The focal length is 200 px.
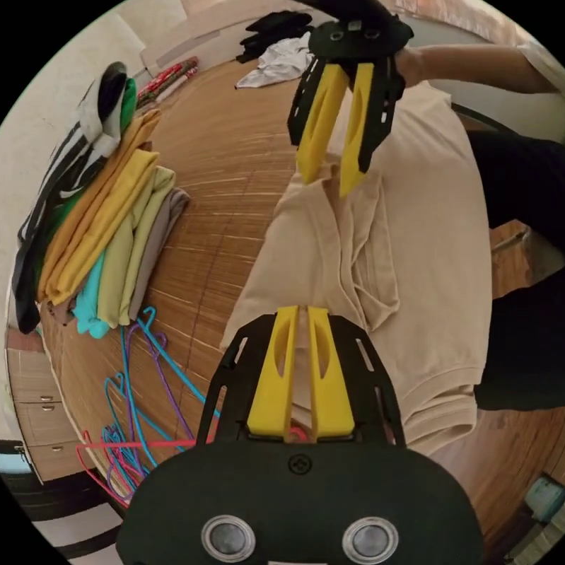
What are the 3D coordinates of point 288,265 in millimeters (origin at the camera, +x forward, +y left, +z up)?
(197, -6, 17)

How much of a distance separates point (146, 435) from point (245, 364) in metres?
0.351

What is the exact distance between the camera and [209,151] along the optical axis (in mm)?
382

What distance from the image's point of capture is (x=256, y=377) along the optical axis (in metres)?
0.075

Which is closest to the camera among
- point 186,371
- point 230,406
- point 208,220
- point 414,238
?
point 230,406

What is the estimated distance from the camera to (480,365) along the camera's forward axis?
0.403ft

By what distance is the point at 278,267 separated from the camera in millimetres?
199

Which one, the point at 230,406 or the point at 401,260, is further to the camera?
the point at 401,260

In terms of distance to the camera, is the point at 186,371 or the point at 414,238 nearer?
the point at 414,238

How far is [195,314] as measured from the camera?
257mm

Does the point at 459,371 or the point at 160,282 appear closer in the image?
the point at 459,371

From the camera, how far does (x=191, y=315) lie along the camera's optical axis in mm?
259

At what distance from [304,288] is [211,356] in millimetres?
147

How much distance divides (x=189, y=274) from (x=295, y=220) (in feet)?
0.576

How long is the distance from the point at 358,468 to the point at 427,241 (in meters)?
0.214

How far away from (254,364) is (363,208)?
7.69 inches

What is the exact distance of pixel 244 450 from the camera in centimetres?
4.4

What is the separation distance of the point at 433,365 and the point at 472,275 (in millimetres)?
105

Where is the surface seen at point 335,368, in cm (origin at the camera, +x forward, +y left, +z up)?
(7.5, -2.2, -3.6)

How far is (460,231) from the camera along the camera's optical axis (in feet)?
0.535

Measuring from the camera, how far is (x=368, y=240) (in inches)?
7.57

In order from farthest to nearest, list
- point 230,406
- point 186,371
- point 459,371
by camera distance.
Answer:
point 186,371, point 459,371, point 230,406

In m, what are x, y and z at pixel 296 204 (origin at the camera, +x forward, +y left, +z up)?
(0.211, -0.014, 0.086)
